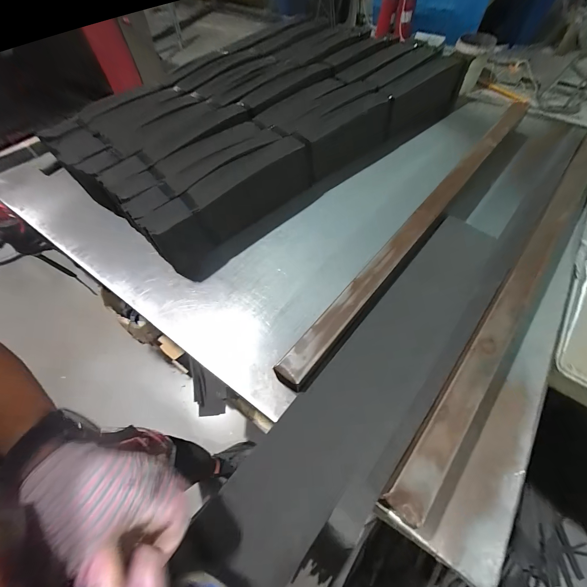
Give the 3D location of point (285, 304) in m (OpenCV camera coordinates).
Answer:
(-0.015, 0.021, 0.520)

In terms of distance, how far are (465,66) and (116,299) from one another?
1400mm

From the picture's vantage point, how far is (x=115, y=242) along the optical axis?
2.060 ft

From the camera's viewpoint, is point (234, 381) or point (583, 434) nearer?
point (234, 381)

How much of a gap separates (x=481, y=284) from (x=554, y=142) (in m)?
0.616

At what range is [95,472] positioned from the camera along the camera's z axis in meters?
0.228

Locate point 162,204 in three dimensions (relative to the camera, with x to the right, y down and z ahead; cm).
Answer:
(-23.1, -15.7, 48.9)

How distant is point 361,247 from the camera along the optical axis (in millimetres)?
572

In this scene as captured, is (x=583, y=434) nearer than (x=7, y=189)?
No

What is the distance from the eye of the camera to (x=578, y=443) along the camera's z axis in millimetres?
1051

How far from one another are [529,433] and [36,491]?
56.6cm

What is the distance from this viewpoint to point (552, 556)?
892mm

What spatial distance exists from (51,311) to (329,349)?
1607 mm

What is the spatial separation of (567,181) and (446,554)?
0.694 meters

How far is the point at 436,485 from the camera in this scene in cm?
30.1

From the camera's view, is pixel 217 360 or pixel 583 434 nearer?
pixel 217 360

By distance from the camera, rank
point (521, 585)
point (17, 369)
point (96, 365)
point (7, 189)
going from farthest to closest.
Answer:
point (96, 365), point (521, 585), point (7, 189), point (17, 369)

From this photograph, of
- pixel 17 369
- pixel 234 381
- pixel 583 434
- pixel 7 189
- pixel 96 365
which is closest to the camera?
pixel 17 369

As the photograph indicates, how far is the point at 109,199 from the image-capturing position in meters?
0.637

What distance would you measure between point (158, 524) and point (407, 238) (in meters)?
0.508

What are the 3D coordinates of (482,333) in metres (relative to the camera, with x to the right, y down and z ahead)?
(0.268, 0.057, 0.392)

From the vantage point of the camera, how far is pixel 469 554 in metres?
0.328

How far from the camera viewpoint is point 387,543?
0.835 metres
